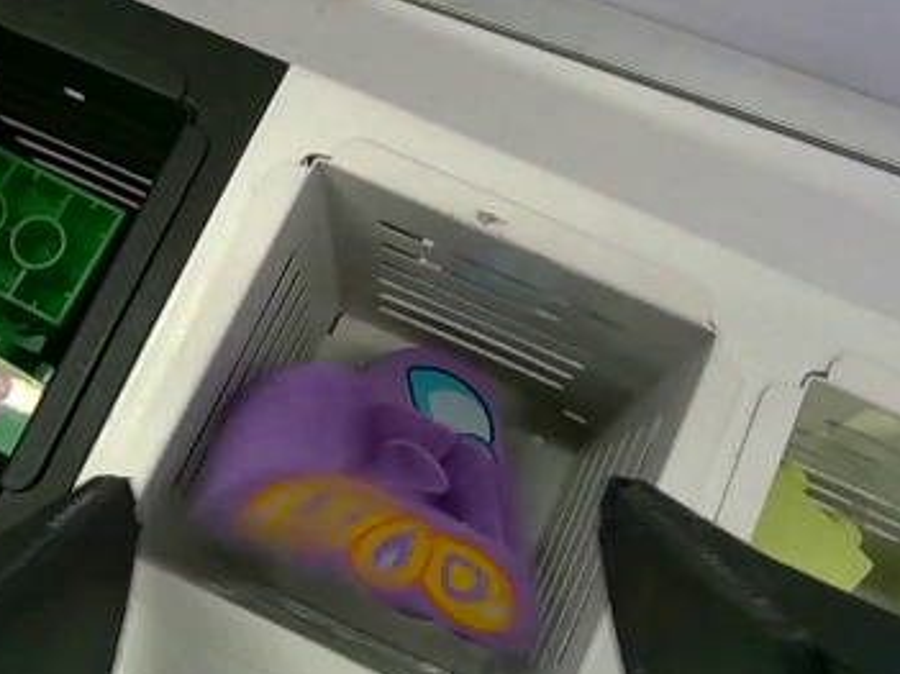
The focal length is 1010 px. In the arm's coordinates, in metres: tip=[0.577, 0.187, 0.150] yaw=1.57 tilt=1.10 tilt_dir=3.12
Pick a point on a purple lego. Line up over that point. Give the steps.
Purple lego: pixel (362, 475)
Where the gripper would land: (360, 516)
Gap right in the image ≈ 0.000 m
Gap up in the image ≈ 0.007 m
Image right, in the arm's axes = (cos(yaw), sin(yaw)) = (cos(1.57), sin(1.57)) = (0.001, 1.000)
Image up, in the arm's axes = (-sin(yaw), cos(yaw)) = (-1.000, 0.001)
Move = gap right · image right + gap up · image up = 0.000 · (0.001, 1.000) + 0.007 · (-1.000, 0.001) = (-0.007, 0.000) m
Target = tip + move = (0.577, 0.187) + (-0.007, 0.000) = (0.570, 0.187) m
Distance to move = √((-0.007)² + 0.000²) = 0.007 m
Lined up to begin with (within 0.02 m)? 0.007 < 0.02, so yes
